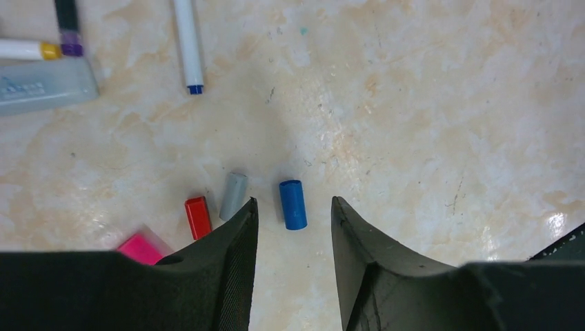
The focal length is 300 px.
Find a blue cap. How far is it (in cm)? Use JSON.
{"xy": [291, 186], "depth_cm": 19.2}
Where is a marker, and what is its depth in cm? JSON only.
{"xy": [192, 55], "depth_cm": 17.3}
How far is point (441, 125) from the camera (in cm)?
23.1
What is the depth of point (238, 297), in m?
0.087
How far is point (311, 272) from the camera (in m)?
0.219
